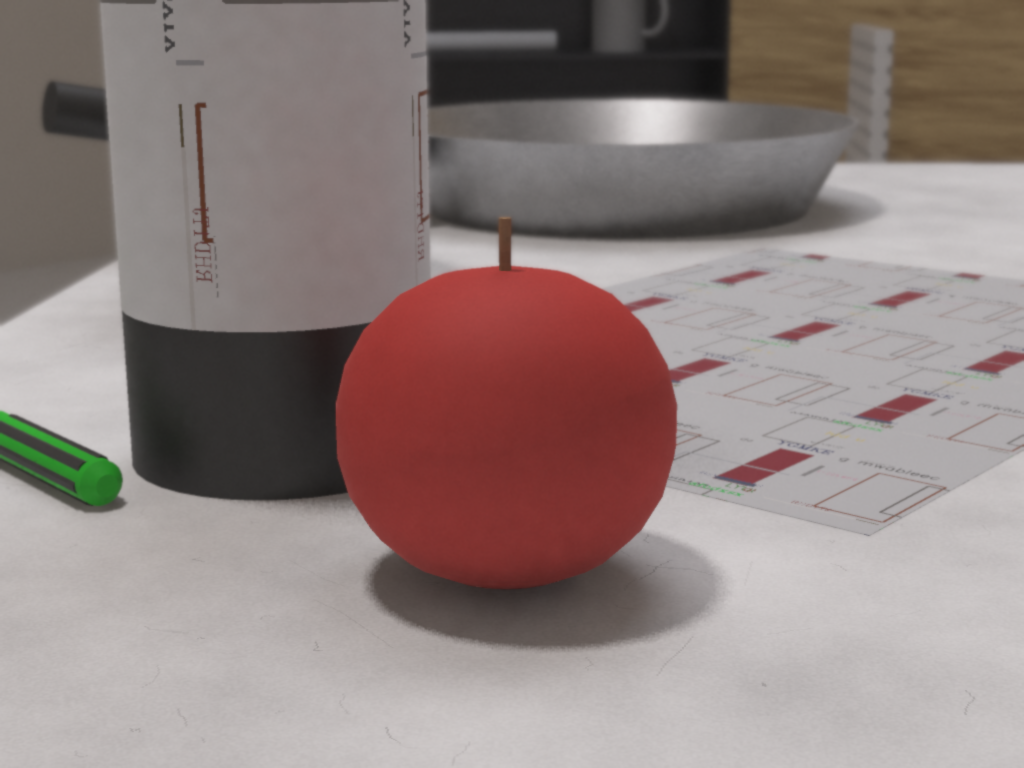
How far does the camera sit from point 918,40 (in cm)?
409.7

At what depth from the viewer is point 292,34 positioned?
0.34m

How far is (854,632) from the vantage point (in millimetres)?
293

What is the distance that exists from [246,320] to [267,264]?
14 millimetres

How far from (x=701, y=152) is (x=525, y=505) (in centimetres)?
43.2

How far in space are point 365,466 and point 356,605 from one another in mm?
30

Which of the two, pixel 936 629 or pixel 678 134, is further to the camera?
pixel 678 134

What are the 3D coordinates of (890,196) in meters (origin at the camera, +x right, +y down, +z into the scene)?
(0.202, -0.100, 0.847)

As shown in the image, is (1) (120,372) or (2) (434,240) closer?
(1) (120,372)

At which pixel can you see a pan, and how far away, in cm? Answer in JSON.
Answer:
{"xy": [596, 173], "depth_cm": 69.6}

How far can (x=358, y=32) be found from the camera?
1.149 feet

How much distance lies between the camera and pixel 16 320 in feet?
1.83

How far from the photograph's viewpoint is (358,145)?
0.36m

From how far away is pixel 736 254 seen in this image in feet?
2.22

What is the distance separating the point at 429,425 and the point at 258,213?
3.54 inches

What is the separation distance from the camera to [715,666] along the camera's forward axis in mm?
280

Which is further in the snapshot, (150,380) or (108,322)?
(108,322)

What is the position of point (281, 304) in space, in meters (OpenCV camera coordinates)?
(-0.052, -0.018, 0.357)
